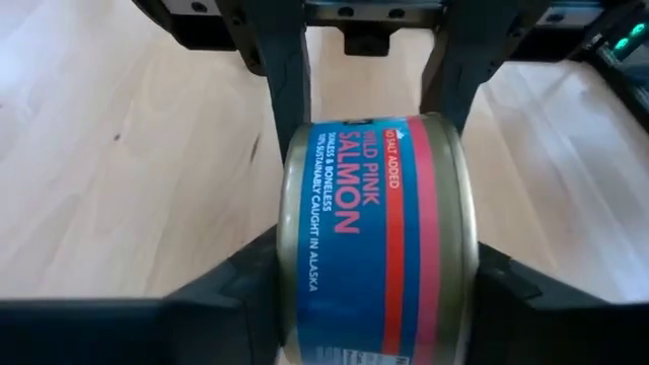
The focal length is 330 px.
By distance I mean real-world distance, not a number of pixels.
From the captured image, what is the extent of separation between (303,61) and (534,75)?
445mm

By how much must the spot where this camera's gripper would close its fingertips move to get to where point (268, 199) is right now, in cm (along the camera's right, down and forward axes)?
(-4.7, -0.8, 10.7)

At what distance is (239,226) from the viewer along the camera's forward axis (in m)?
0.200

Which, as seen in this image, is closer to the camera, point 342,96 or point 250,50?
point 250,50

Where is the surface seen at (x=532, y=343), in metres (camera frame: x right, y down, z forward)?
(0.035, 0.027, 0.055)

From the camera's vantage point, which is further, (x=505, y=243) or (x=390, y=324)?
(x=505, y=243)

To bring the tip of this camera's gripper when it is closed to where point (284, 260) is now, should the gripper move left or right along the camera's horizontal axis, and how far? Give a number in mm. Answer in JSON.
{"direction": "left", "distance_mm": 20}

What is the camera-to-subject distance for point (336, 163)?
0.084 metres

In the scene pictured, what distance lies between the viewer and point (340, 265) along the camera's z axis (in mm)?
76

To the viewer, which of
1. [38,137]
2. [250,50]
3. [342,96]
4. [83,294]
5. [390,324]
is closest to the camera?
[390,324]

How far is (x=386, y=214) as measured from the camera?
0.076 metres

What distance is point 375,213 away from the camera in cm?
7.7

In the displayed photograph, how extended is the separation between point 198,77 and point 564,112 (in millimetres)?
417

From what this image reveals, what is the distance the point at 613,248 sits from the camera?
11.03 inches

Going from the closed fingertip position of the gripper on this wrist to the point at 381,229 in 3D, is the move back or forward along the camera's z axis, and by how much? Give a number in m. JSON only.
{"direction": "back", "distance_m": 0.034}

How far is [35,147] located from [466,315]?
0.241 m

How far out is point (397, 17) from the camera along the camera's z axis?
5.22 inches

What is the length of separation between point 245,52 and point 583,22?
138 mm

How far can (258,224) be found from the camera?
0.670 ft

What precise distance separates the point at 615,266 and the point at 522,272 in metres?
0.285

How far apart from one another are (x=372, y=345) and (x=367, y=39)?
0.437 feet

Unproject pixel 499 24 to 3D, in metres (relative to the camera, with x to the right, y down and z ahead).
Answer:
(0.057, -0.051, 0.106)

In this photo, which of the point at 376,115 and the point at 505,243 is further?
the point at 376,115

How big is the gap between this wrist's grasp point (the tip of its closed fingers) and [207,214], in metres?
0.121

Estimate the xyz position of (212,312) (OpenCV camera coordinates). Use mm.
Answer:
(-16, 18, 46)

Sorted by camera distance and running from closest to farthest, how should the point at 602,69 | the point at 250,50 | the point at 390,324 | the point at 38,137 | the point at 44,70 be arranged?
the point at 390,324, the point at 250,50, the point at 38,137, the point at 44,70, the point at 602,69

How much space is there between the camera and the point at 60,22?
0.848 ft
